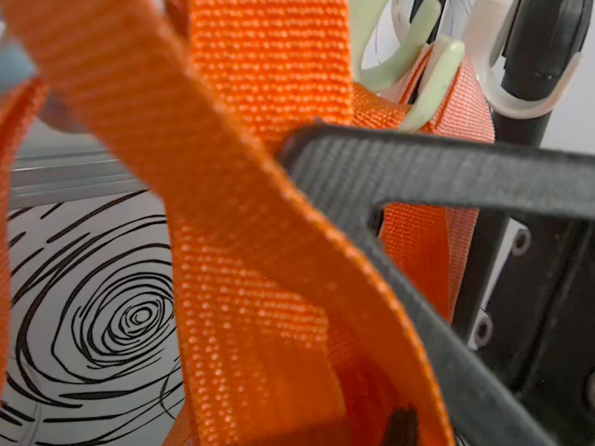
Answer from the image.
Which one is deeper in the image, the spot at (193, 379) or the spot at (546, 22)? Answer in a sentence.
I think the spot at (546, 22).
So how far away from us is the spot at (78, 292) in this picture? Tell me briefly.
Maybe 51.8 cm.
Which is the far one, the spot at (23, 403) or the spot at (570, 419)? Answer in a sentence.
The spot at (23, 403) is further away.
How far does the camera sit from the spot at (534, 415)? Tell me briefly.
8.1 cm, roughly.
